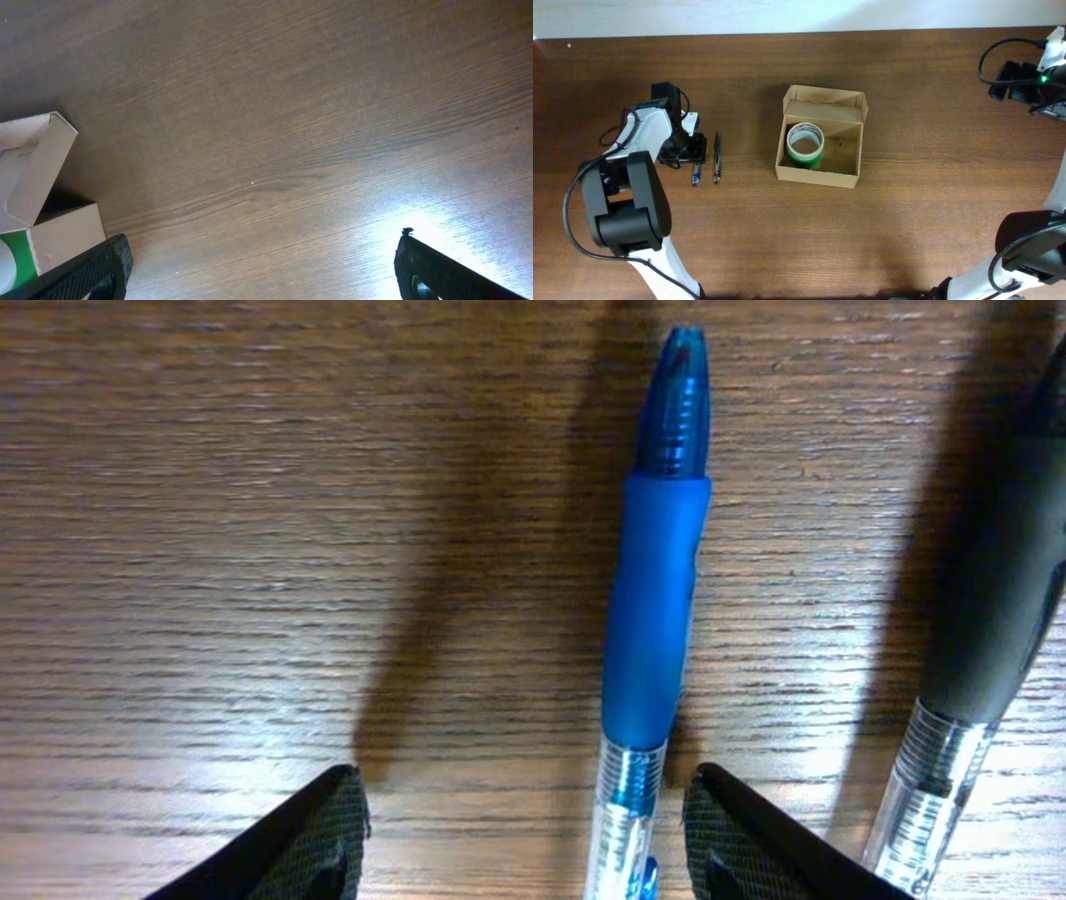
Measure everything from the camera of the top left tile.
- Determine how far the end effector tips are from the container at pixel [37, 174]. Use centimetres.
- I estimate 33.3 centimetres.
